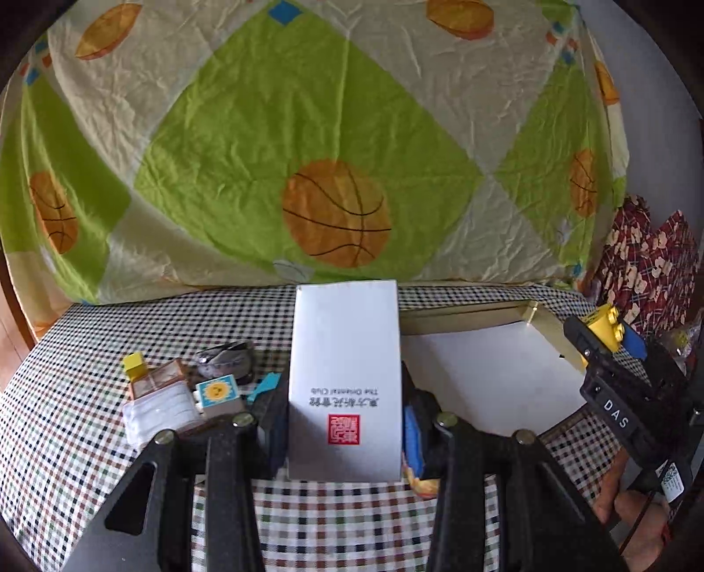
Input: ok so the tall white box located at (346, 374) and the gold tray located at (549, 325), which one is further away from the camera in this shot
Output: The gold tray.
Input: ok so the white wrapped packet located at (162, 411) and the surface at (307, 205), which one is further away from the camera in this shot
Output: The surface at (307, 205).
Input: ok so the sun-picture block located at (216, 391) and the basketball-print sheet located at (334, 154), which one is further away from the camera in this shot
Output: The basketball-print sheet.
Input: ok so the surface at (230, 383) and the surface at (390, 318), which one is further away from the camera in this shot
Output: The surface at (230, 383).
Input: ok so the surface at (451, 182) and the surface at (228, 127), which one is further away from the camera in this shot
Output: The surface at (451, 182).
Input: ok so the surface at (305, 301) and the surface at (356, 125), which one is further away from the camera in this shot
Output: The surface at (356, 125).
